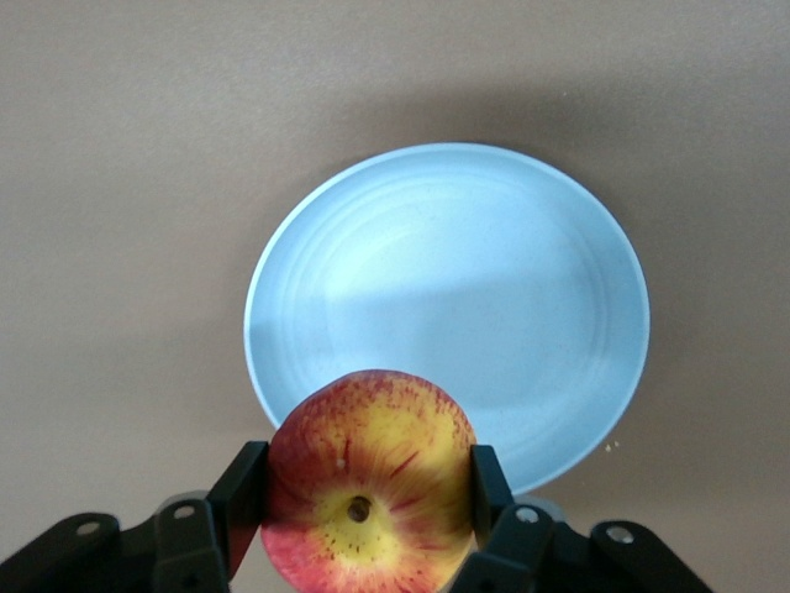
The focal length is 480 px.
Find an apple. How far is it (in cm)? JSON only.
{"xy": [370, 445], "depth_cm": 13.4}
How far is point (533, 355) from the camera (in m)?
0.261
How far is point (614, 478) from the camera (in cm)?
29.7
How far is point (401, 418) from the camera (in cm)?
13.9
